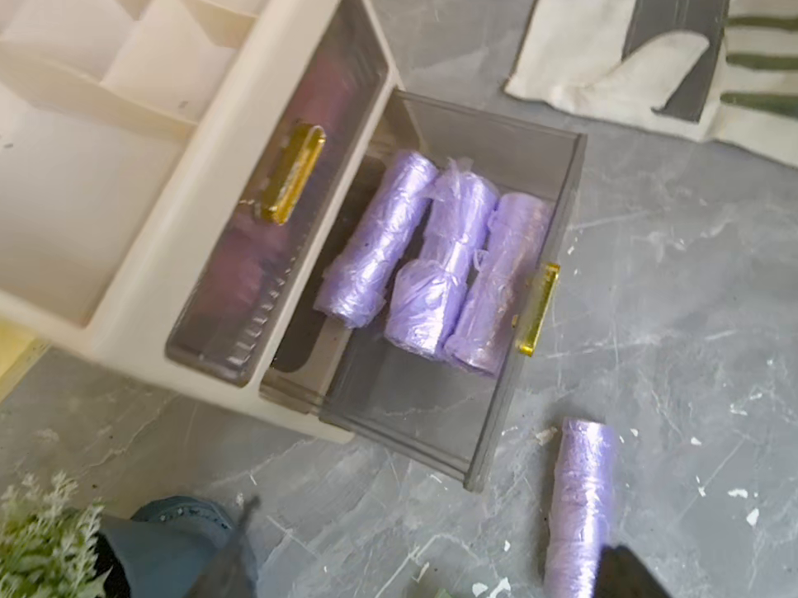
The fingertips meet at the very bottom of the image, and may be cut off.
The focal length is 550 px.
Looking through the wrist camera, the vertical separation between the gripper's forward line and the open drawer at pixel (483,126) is 0.9 centimeters up.
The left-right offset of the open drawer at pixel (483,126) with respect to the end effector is 4.0 centimeters to the right.
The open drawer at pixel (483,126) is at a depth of 32.1 centimeters.
